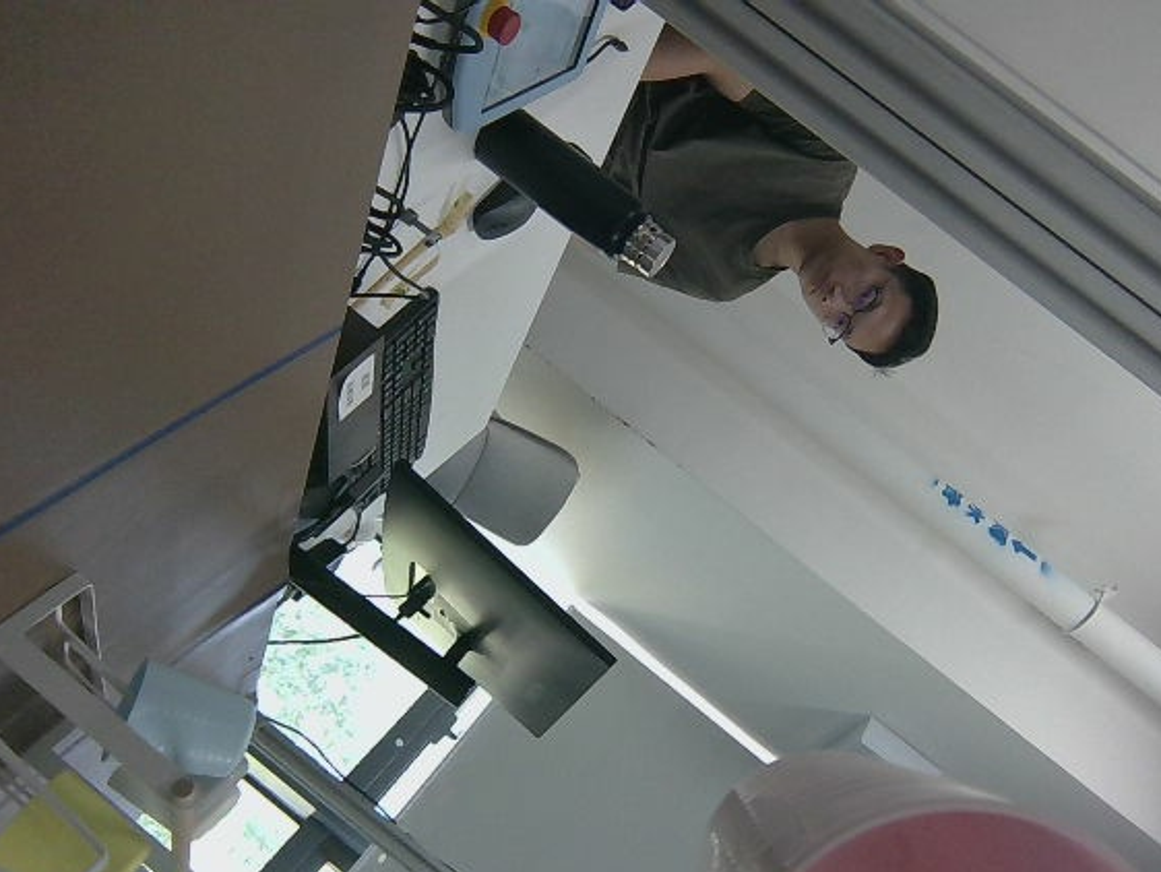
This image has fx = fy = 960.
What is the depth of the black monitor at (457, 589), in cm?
114.3
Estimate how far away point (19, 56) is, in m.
0.37
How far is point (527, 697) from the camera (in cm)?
126.1
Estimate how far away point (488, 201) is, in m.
1.11
